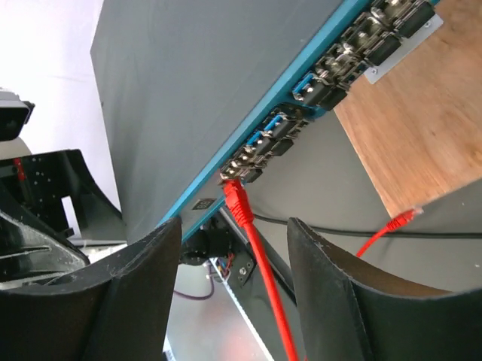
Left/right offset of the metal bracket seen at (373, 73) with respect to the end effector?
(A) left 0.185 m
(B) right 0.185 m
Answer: (B) right 0.185 m
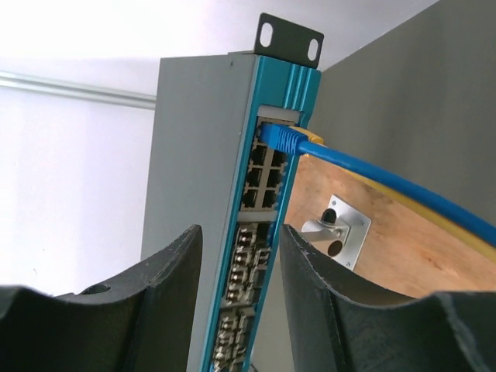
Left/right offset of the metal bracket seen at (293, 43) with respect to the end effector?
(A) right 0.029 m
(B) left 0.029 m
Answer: (A) right 0.029 m
